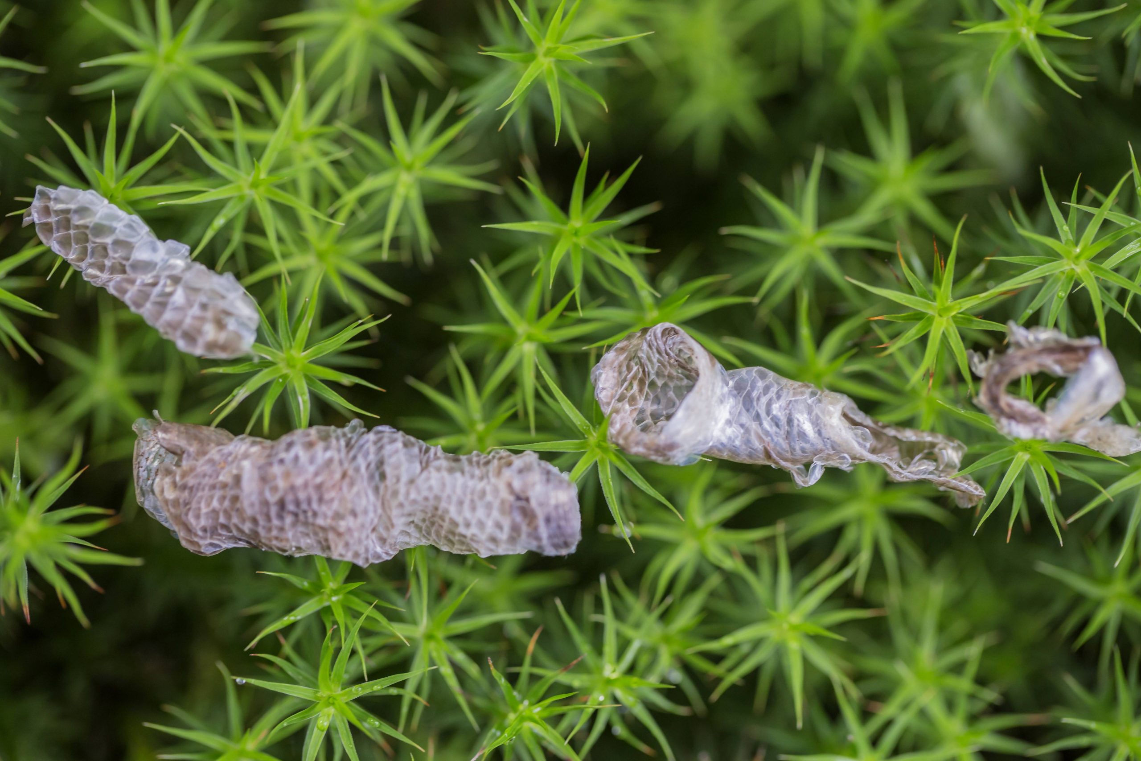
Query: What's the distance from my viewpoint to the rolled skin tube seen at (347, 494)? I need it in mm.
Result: 80
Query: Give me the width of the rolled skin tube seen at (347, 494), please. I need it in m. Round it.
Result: 0.01
